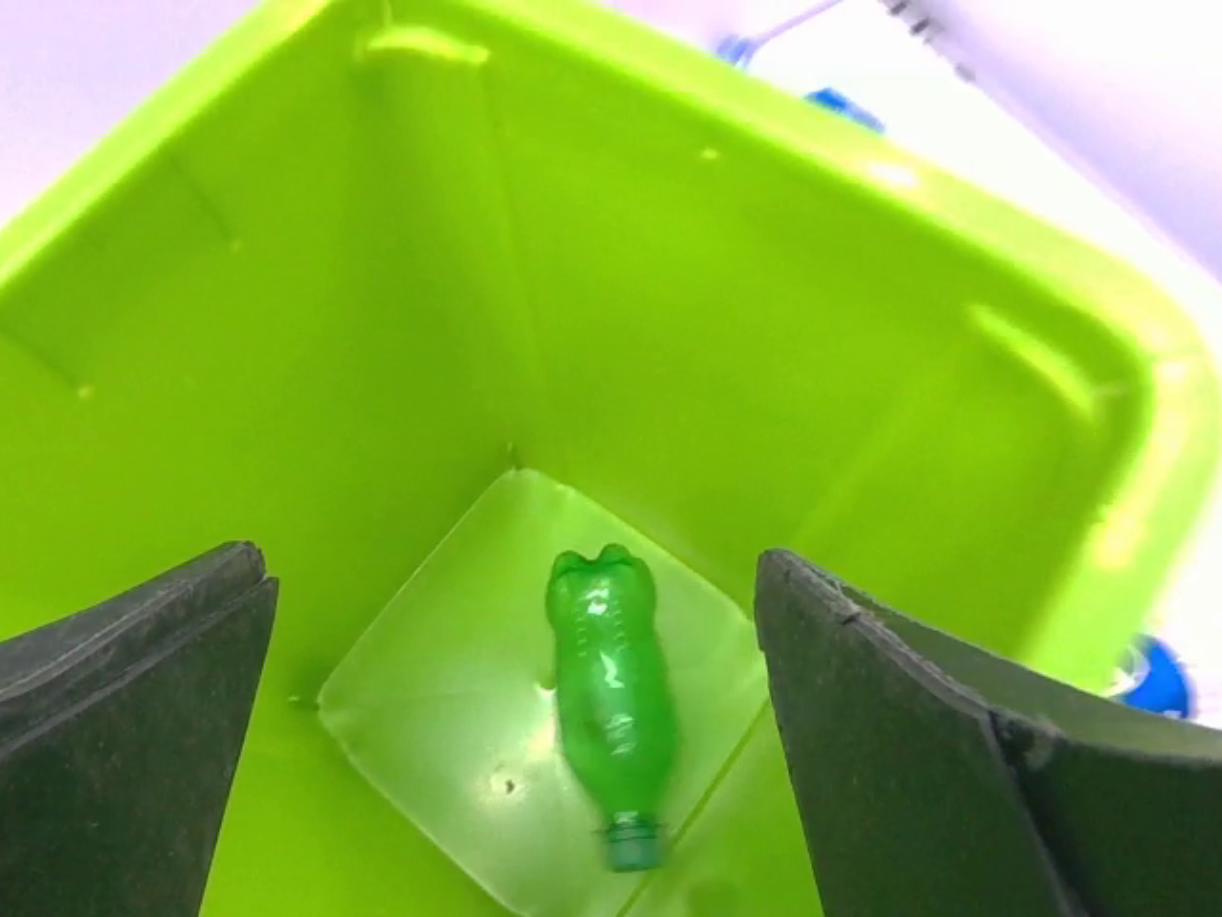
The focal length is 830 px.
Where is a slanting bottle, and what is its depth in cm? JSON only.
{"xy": [615, 707], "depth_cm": 47.8}
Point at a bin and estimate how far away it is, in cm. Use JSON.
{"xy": [476, 297], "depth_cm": 39.9}
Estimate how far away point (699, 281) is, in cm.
29.7
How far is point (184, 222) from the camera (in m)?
0.270
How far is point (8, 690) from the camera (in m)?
0.080
